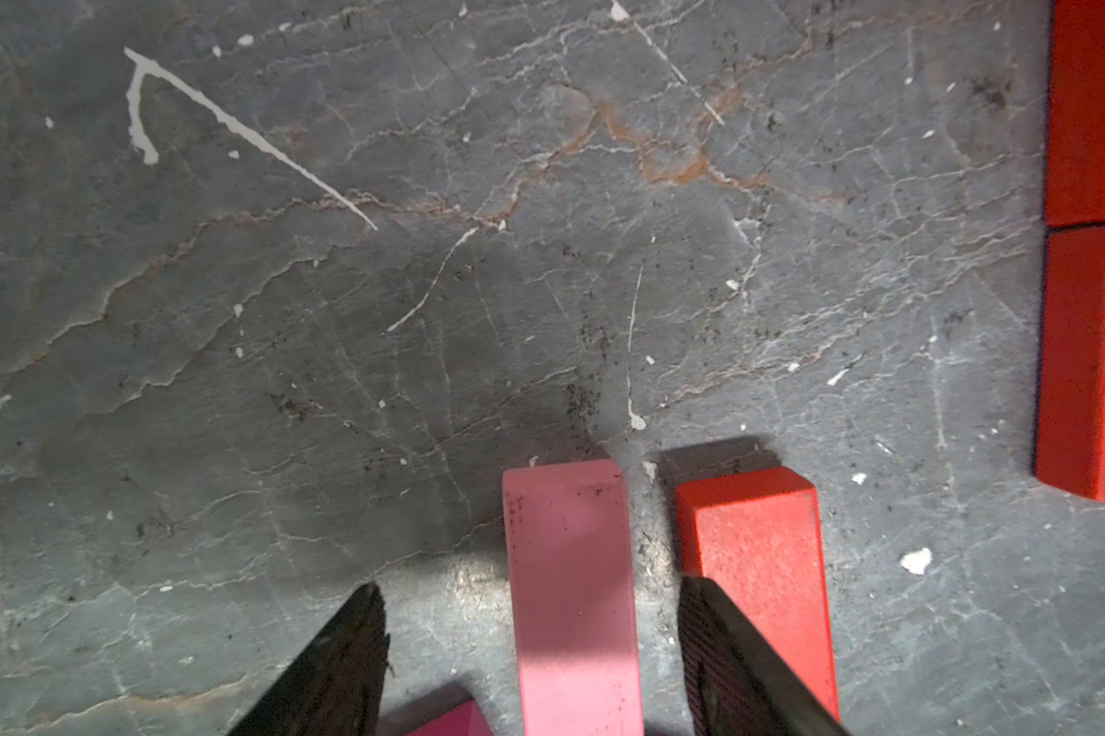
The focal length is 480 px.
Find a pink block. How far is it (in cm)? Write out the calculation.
Position in the image: (567, 523)
Edge pixels: (513, 612), (633, 601)
Size in the image = √((633 - 513)² + (612 - 601)²) = 121 px
Actual size ≈ 2.8 cm
Distance = focal length × actual size / size in the image = 480 × 2.8 / 121 = 11.1 cm
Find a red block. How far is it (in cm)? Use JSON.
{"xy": [747, 517], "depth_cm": 10.9}
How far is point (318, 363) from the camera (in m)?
0.119
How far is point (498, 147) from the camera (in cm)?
11.6
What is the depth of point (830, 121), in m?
0.118
